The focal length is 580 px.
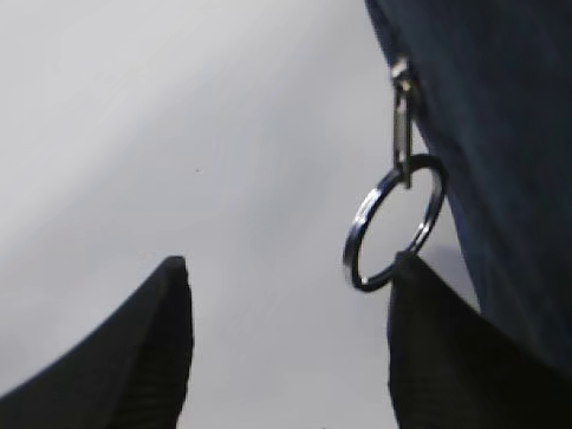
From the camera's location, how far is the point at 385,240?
0.20 metres

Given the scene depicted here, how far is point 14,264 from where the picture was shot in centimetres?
26.1

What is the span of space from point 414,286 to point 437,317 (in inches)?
0.44

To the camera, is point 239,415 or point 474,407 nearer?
point 474,407

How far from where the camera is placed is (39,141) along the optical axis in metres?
0.30

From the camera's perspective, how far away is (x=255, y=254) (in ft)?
0.72

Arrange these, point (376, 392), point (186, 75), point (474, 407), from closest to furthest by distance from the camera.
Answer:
1. point (474, 407)
2. point (376, 392)
3. point (186, 75)

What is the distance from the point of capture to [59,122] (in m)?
0.31

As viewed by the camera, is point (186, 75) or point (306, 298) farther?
point (186, 75)

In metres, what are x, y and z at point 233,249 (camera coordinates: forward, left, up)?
(0.223, 0.020, -0.013)

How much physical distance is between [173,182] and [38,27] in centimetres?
19.8

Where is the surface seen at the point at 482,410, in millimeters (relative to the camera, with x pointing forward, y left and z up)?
(70, -23, -23)

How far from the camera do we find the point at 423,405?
9.9cm

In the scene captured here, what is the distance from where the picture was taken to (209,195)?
0.24 metres

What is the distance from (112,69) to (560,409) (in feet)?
0.97

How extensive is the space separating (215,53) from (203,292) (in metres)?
0.13

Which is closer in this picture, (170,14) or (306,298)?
(306,298)

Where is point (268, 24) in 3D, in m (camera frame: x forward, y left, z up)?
(0.289, 0.009, 0.097)

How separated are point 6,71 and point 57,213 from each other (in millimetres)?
143

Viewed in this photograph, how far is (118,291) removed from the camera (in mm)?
232

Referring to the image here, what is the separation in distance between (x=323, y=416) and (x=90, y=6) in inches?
11.78

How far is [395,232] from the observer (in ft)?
0.66

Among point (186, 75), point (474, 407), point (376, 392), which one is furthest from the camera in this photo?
point (186, 75)
